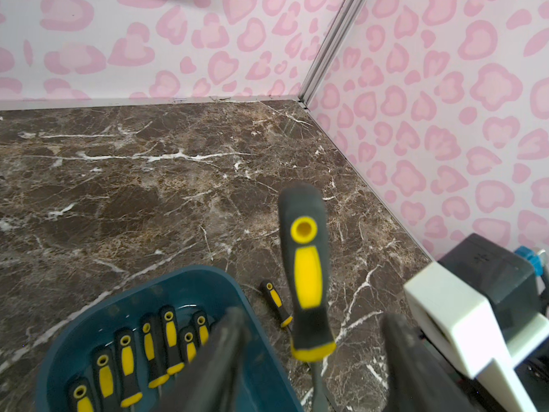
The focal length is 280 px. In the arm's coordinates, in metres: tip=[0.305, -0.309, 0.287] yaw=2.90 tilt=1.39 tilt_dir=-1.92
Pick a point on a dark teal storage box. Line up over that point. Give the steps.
Dark teal storage box: pixel (195, 286)
Where the gripper would land: (312, 328)
Gap right in the picture ≈ -0.022 m
Gap up in the picture ≈ 0.126 m
Picture right, in the arm's axes = (cos(yaw), sin(yaw)) = (cos(2.90), sin(2.90)) = (-0.971, 0.239)
Picture up, in the arm's axes = (-sin(yaw), cos(yaw)) = (-0.239, -0.971)
Move = gap right × picture right + gap up × picture up = -0.022 × (-0.971, 0.239) + 0.126 × (-0.239, -0.971) = (-0.009, -0.128) m
New position = tip + move = (0.305, -0.309) + (-0.009, -0.128) = (0.296, -0.437) m
Length of the move = √((-0.009)² + (-0.128)²) = 0.128 m
Lined up before moving (within 0.02 m)? 0.128 ≥ 0.02, so no
